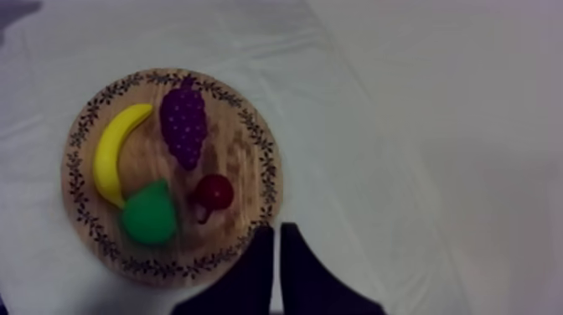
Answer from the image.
Camera-to-spot at 335,62 range? ~60 centimeters
Can you estimate how far the spot at 394,171 is from the spot at 204,92? ~36 centimeters
From where this photo was taken, how far away is the spot at 177,25? ~48 centimeters
Is the spot at 23,63 nearer to the camera than the spot at 394,171, or the other way round? the spot at 23,63
